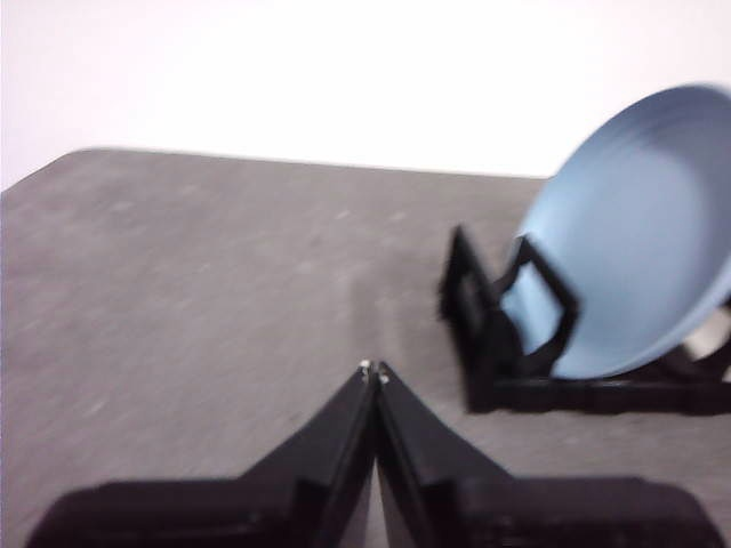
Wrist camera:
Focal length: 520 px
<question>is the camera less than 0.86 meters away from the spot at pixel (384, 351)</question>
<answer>yes</answer>
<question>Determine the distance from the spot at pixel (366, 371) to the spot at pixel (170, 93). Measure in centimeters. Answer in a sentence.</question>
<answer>Measured point to point, the spot at pixel (366, 371) and the spot at pixel (170, 93) are 69.7 centimeters apart.</answer>
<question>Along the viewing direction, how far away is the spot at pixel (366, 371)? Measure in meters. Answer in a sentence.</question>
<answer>Looking through the camera, the spot at pixel (366, 371) is about 0.124 meters away.</answer>
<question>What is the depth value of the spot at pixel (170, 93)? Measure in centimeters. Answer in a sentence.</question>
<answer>The estimated depth of the spot at pixel (170, 93) from the camera is 70.6 centimeters.</answer>
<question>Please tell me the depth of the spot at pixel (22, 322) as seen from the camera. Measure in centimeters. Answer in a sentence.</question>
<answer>In camera coordinates, the spot at pixel (22, 322) has a depth of 36.3 centimeters.</answer>
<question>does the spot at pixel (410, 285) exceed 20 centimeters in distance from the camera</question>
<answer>yes</answer>
